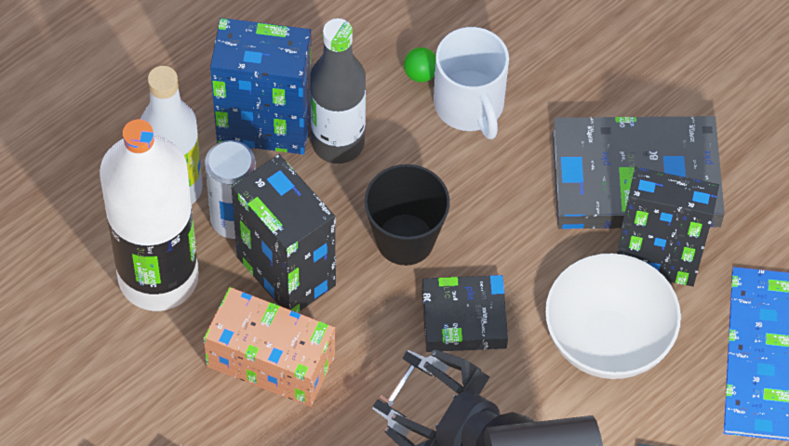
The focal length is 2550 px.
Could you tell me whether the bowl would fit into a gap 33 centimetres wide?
Yes
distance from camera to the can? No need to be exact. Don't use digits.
Two hundred sixty-eight centimetres
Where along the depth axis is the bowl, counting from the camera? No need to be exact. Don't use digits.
Two hundred seventy-six centimetres
